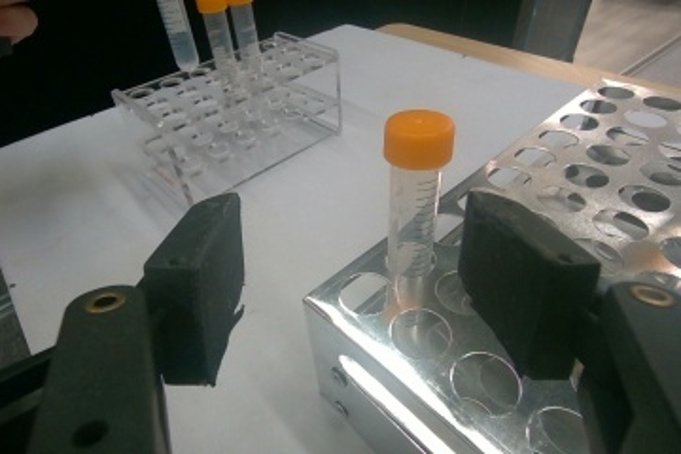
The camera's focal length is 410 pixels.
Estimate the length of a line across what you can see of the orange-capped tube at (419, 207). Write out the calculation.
True span ~ 6.5 cm
Edge pixels: (419, 110), (419, 305)
Span in pixels = 305 - 110 = 195 px
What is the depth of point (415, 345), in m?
0.13
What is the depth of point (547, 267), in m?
0.07
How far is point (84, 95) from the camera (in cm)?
89.6
